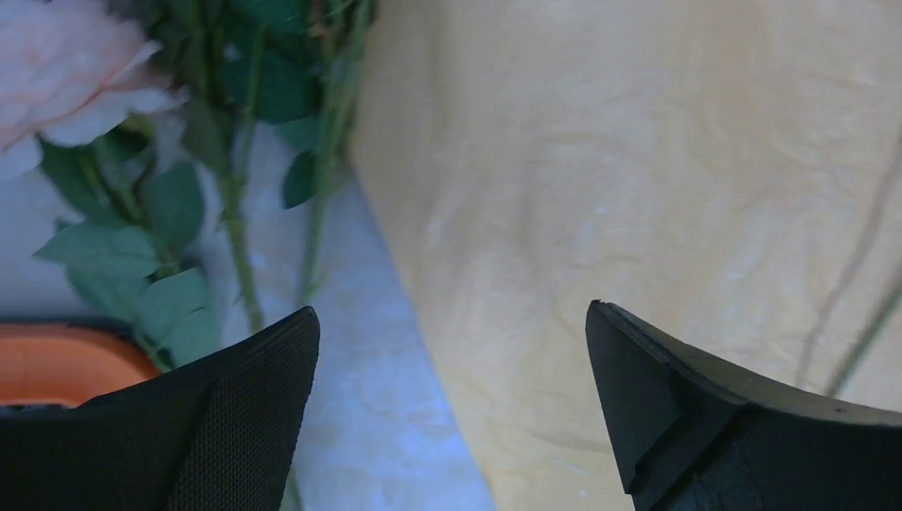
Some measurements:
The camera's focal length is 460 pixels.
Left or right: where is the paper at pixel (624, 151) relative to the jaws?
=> Right.
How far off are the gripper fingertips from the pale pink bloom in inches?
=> About 6 inches.
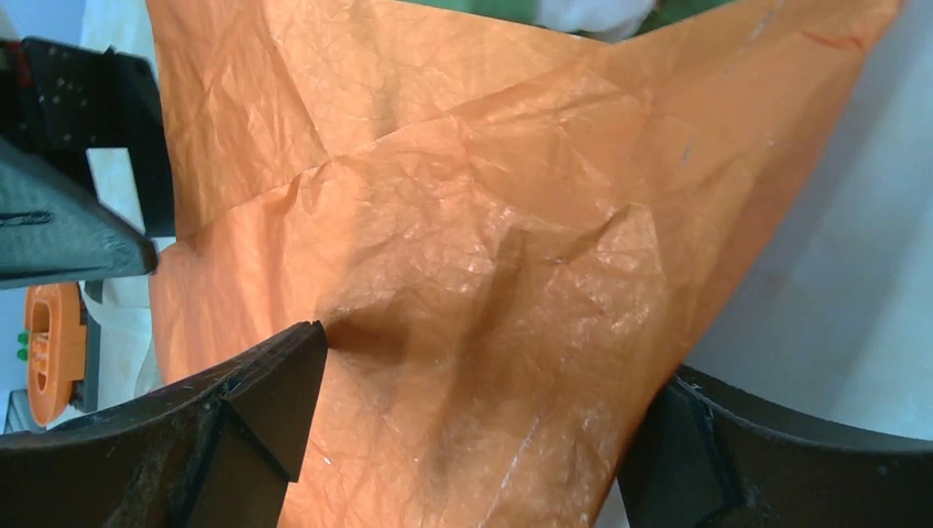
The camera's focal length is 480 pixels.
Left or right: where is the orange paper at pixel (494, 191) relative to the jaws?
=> Right.
